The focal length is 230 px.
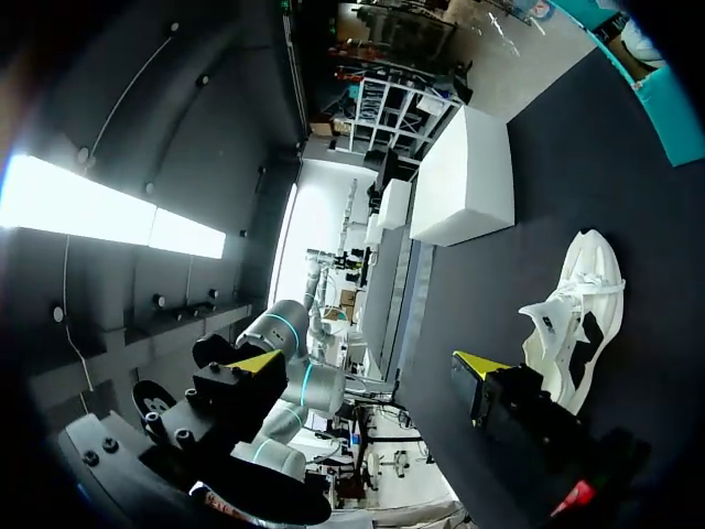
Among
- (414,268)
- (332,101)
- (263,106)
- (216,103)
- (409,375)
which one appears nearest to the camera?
(409,375)

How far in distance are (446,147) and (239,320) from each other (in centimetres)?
469.3

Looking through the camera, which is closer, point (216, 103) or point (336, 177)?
point (216, 103)

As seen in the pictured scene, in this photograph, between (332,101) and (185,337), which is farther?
(332,101)

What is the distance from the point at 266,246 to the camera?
449.0cm

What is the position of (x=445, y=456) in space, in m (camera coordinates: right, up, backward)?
(0.212, -0.514, -0.462)

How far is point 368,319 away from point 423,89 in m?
3.102

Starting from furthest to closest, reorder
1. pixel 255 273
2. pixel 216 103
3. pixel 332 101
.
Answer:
pixel 255 273 → pixel 332 101 → pixel 216 103

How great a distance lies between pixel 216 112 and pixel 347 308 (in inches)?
161.99

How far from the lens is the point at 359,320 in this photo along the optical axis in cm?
422.9

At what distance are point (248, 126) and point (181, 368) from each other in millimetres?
4156

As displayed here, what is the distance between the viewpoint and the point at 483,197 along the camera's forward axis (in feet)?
1.392

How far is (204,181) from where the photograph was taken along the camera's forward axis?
2.513 meters

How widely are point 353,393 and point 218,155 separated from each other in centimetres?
367.1

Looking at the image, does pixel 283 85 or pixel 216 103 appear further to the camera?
pixel 283 85

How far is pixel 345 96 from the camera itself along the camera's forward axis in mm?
2744

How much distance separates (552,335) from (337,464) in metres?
4.211

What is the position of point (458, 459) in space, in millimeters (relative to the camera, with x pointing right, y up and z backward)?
(226, -473, -406)

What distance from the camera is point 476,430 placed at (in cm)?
39.5

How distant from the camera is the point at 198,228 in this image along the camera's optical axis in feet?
5.465

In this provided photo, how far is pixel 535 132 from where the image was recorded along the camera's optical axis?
350mm

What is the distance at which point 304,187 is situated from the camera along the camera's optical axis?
4.701 m

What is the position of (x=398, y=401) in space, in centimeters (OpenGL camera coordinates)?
(26.4, -117.7, -184.3)
